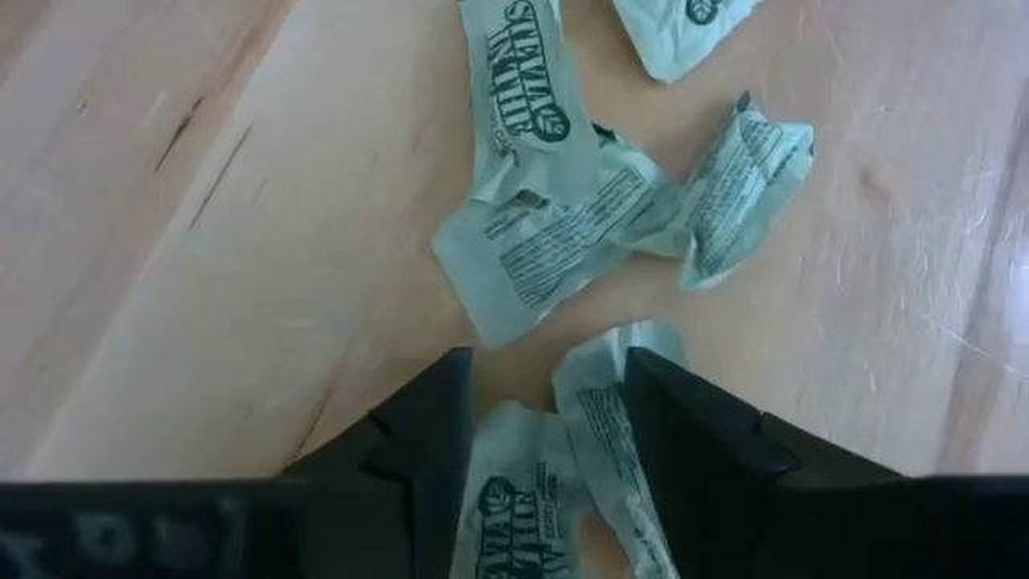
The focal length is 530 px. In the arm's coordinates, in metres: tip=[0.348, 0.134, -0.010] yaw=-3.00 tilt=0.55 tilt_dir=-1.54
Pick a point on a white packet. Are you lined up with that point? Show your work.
White packet: pixel (590, 370)
Spot straight below the gripper: (560, 377)
Offset right in the image: about 0.006 m
Offset up in the image: about 0.002 m
Image right, in the arm's axes = (cos(yaw), sin(yaw)) = (cos(-3.00), sin(-3.00)) = (-0.990, -0.141)
Image up, in the arm's axes = (-sin(yaw), cos(yaw)) = (0.141, -0.990)
Move = offset right * image right + offset up * image up = 0.006 * (-0.990, -0.141) + 0.002 * (0.141, -0.990) = (-0.006, -0.003) m
Goal = tip + move = (0.348, 0.134) + (-0.006, -0.003) = (0.342, 0.131) m
Length of the move = sqrt((-0.006)^2 + (-0.003)^2) = 0.007 m
Lined up (within 0.02 m)? 0.007 < 0.02, so yes
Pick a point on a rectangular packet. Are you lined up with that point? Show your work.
Rectangular packet: pixel (537, 153)
Spot straight below the gripper: (560, 377)
Offset right in the image: about -0.007 m
Offset up in the image: about 0.045 m
Image right, in the arm's axes = (cos(yaw), sin(yaw)) = (cos(-3.00), sin(-3.00)) = (-0.990, -0.141)
Image up, in the arm's axes = (-sin(yaw), cos(yaw)) = (0.141, -0.990)
Move = offset right * image right + offset up * image up = -0.007 * (-0.990, -0.141) + 0.045 * (0.141, -0.990) = (0.013, -0.044) m
Goal = tip + move = (0.348, 0.134) + (0.013, -0.044) = (0.361, 0.090) m
Length of the move = sqrt(0.013^2 + (-0.044)^2) = 0.046 m
Lined up (within 0.02 m)? 0.046 >= 0.02, so no
